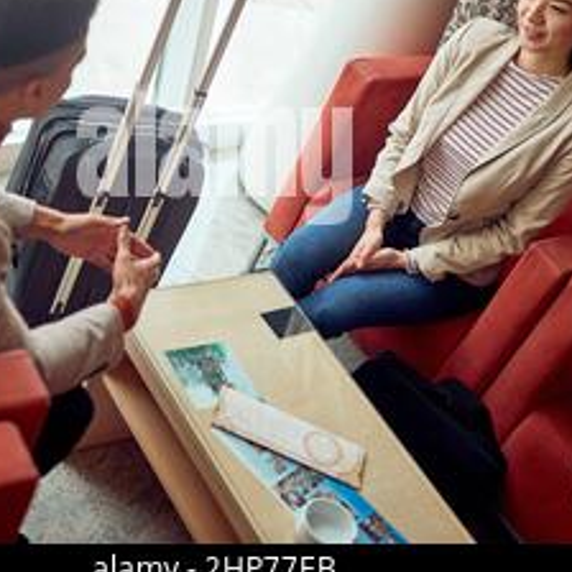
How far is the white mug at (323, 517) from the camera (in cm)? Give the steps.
Edges: (295, 520), (356, 520)
True span ≈ 10.2 cm
Apparent span = 356 - 295 = 61 px
Focal length ≈ 960 px
Distance from the camera = focal length * true span / apparent span = 960 * 10.2 / 61 = 160.5 cm
